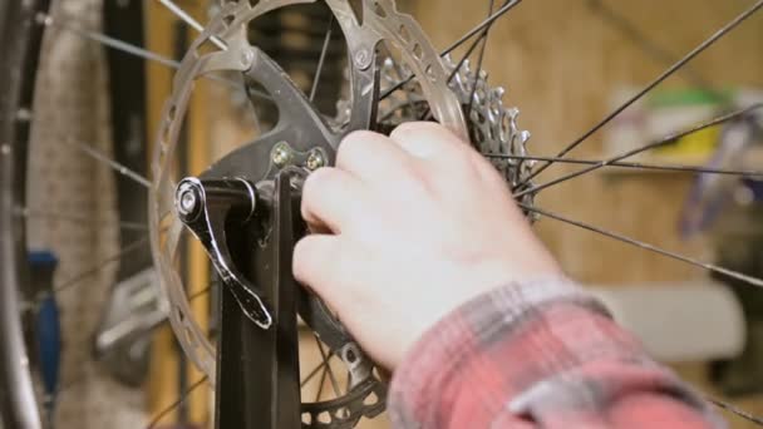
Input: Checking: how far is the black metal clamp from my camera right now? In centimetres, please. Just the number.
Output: 55.8
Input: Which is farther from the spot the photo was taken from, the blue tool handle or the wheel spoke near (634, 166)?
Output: blue tool handle
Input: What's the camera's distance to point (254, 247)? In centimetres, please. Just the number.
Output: 57.6
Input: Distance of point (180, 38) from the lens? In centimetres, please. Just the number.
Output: 107.2
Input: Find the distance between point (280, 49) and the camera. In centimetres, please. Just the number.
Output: 111.3
